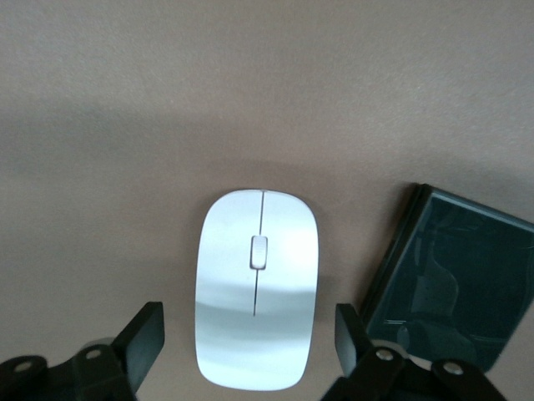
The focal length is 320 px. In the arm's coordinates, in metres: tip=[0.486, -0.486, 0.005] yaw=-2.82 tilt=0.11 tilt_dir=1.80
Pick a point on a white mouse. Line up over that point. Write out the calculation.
White mouse: at (256, 285)
Where the gripper would land: (249, 326)
Offset right in the image ≈ 0.005 m
Offset up in the image ≈ 0.028 m
Image right, in the arm's axes = (cos(yaw), sin(yaw)) = (cos(-2.82), sin(-2.82)) = (-0.949, -0.316)
Image up, in the arm's axes = (-sin(yaw), cos(yaw)) = (0.316, -0.949)
Move = offset right × image right + offset up × image up = 0.005 × (-0.949, -0.316) + 0.028 × (0.316, -0.949) = (0.004, -0.028) m
Goal = tip + move = (0.486, -0.486) + (0.004, -0.028) = (0.490, -0.514) m
Length of the move = √(0.004² + (-0.028)²) = 0.028 m
Lined up before moving (within 0.02 m)? 0.028 ≥ 0.02, so no
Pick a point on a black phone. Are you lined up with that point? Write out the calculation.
Black phone: at (455, 285)
Where the gripper would land: (249, 326)
Offset right in the image ≈ 0.101 m
Offset up in the image ≈ 0.022 m
Image right, in the arm's axes = (cos(yaw), sin(yaw)) = (cos(-2.82), sin(-2.82)) = (-0.949, -0.316)
Image up, in the arm's axes = (-sin(yaw), cos(yaw)) = (0.316, -0.949)
Move = offset right × image right + offset up × image up = 0.101 × (-0.949, -0.316) + 0.022 × (0.316, -0.949) = (-0.089, -0.053) m
Goal = tip + move = (0.486, -0.486) + (-0.089, -0.053) = (0.397, -0.539) m
Length of the move = √((-0.089)² + (-0.053)²) = 0.104 m
Lined up (within 0.02 m)? 0.104 ≥ 0.02, so no
